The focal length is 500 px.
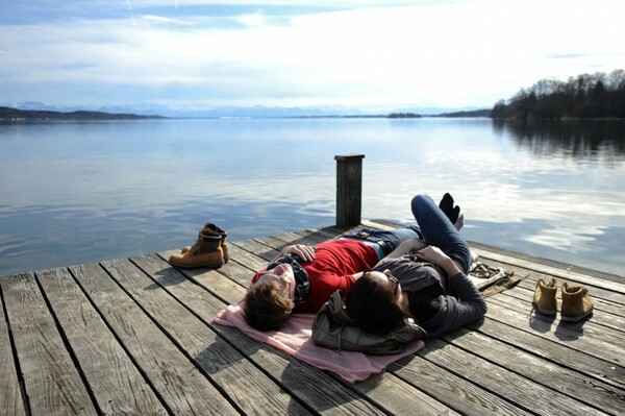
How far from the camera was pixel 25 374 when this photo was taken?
317 centimetres

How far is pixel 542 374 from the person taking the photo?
3084 mm

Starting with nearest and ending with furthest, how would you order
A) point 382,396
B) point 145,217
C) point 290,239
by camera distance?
point 382,396
point 290,239
point 145,217

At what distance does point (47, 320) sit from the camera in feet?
13.2

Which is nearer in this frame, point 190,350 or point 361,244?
point 190,350

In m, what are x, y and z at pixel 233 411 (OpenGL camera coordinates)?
(-0.43, -1.12, -2.76)

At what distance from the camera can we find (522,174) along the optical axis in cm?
2250

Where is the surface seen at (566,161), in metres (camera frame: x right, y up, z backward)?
(13.98, 2.58, -27.55)

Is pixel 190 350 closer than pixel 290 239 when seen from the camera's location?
Yes

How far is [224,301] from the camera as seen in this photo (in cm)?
440

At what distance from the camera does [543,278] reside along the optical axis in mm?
4621

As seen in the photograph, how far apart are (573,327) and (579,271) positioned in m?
1.53

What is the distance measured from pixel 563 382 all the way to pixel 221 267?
137 inches

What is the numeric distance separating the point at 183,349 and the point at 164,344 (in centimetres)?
18

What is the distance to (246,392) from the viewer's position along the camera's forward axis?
2938 mm

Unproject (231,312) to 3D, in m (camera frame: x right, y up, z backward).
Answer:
(-0.64, -0.82, -3.95)

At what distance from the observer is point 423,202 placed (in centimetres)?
450

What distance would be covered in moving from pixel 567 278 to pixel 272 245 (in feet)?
11.0

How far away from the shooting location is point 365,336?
3.25m

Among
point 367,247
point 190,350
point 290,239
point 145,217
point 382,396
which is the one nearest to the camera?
point 382,396

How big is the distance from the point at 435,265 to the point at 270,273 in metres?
1.28

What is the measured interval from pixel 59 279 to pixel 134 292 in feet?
3.18

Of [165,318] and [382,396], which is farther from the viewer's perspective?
[165,318]
